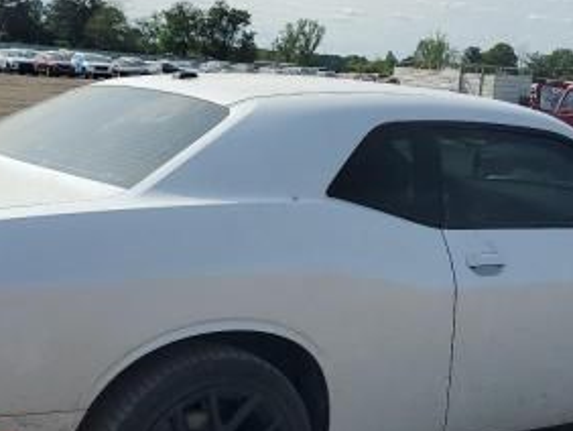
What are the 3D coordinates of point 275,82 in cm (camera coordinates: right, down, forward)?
(-4, -51, 397)

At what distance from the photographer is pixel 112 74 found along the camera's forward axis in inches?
2362

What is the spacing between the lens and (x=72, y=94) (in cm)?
433

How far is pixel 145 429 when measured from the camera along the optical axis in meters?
2.92

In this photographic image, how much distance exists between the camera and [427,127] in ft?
12.2

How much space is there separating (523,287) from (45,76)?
65981 mm

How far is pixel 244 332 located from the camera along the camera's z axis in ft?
10.2

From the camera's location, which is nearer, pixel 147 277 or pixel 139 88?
pixel 147 277

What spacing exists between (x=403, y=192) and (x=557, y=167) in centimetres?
83

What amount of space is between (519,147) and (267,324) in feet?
4.69

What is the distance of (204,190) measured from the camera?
3.16 m

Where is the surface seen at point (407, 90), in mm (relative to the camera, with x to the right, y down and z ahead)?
(472, -487, 4055)

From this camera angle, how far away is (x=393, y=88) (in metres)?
4.03

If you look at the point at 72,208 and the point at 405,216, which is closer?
the point at 72,208

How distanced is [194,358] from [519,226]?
143cm

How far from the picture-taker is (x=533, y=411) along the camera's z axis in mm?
3822

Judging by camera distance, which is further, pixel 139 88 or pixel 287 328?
pixel 139 88

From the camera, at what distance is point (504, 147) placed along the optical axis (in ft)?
12.9

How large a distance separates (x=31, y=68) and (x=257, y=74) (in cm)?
6632

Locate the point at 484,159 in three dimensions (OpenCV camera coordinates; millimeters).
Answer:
(738, -207, 3865)

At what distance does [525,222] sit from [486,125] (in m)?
0.40
